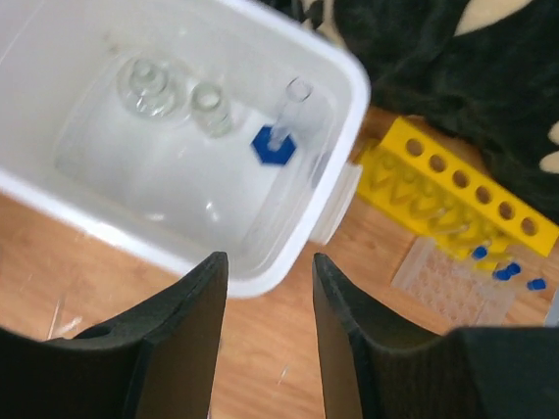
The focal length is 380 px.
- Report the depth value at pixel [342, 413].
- 7cm.
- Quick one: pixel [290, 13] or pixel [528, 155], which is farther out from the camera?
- Pixel [290, 13].
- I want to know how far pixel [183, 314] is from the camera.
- 9cm.
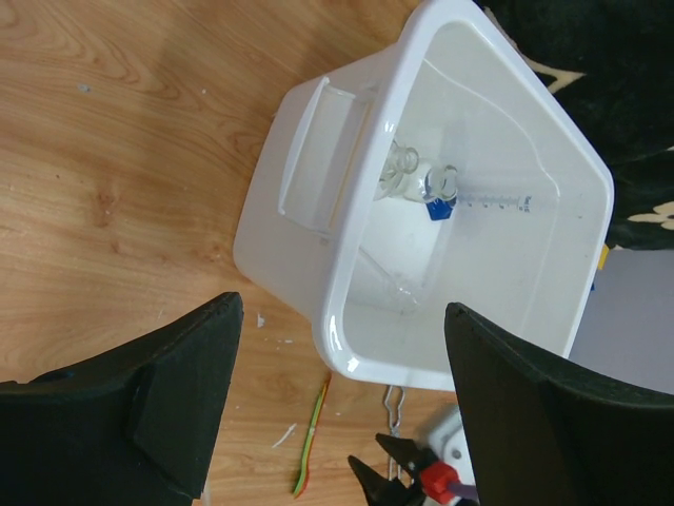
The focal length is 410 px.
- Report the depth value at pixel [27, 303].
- 28cm.
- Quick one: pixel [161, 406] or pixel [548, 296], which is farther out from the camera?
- Pixel [548, 296].
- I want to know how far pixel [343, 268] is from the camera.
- 21cm.
